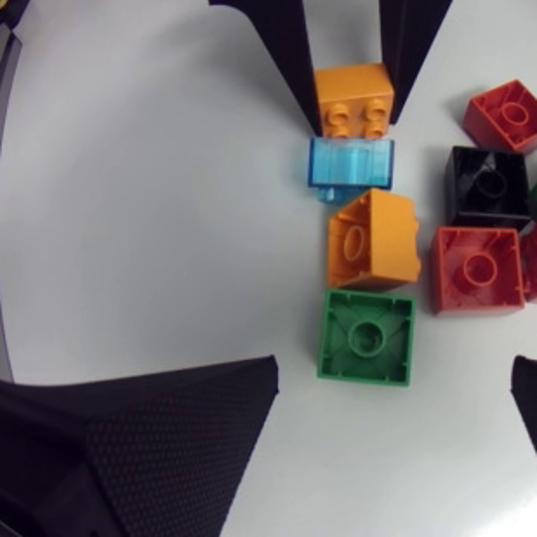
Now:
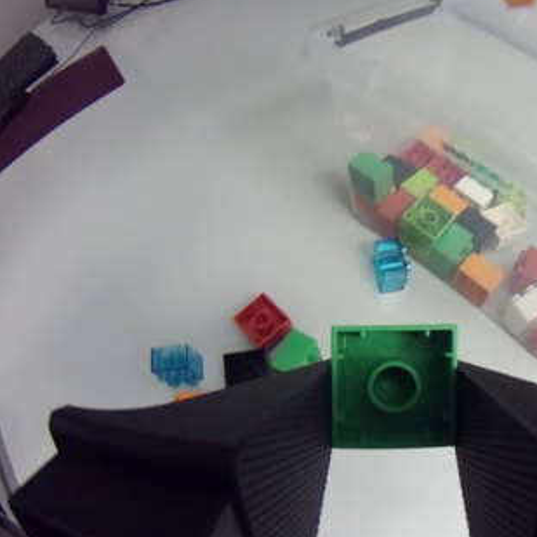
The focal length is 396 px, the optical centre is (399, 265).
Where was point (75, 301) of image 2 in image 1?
[173, 59]
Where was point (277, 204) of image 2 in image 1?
[505, 3]
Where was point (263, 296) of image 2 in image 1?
[517, 84]
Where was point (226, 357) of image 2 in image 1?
[464, 148]
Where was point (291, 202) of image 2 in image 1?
[523, 7]
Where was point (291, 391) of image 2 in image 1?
on the gripper
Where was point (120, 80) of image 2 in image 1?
out of view
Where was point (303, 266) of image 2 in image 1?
out of view
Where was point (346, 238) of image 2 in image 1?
out of view
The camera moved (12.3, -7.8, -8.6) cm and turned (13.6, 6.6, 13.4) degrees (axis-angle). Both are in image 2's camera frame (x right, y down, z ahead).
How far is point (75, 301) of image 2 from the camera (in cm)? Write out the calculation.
Same point in image 1: (173, 59)
Lens distortion: too large to triangulate
Depth: about 28.1 cm
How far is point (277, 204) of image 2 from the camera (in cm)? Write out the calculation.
Same point in image 1: (505, 3)
Lens distortion: too large to triangulate
Depth: about 35.8 cm
